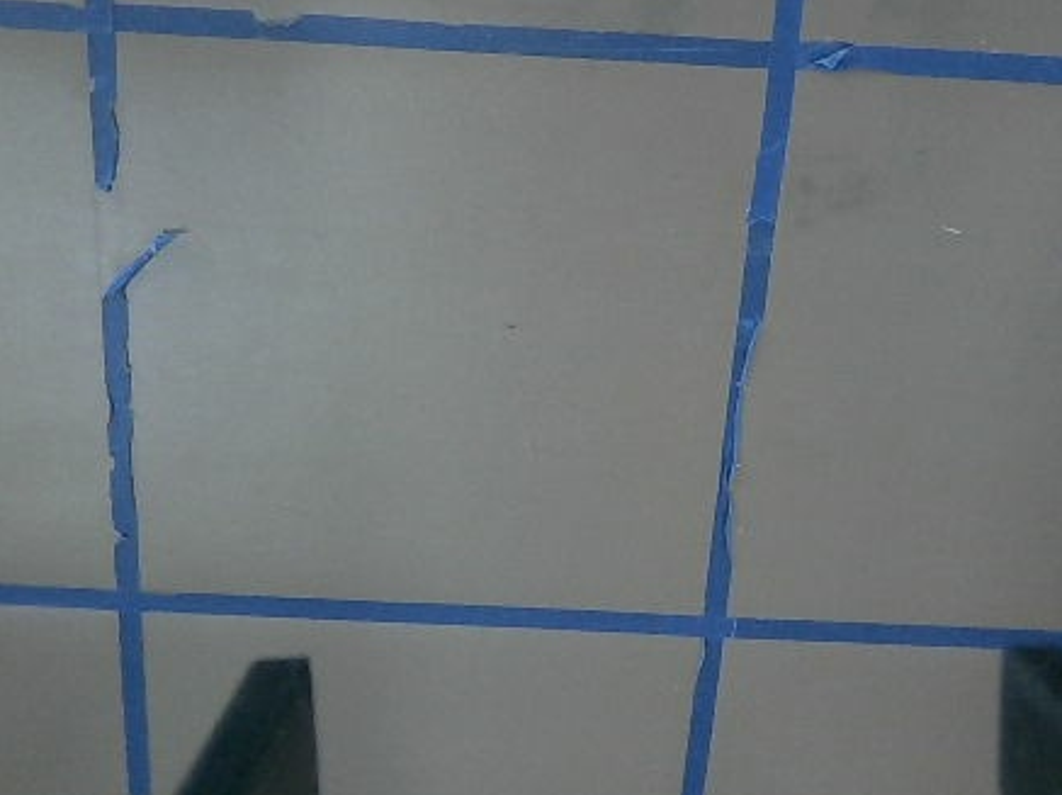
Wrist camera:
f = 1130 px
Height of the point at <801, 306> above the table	0.00 m.
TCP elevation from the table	0.27 m.
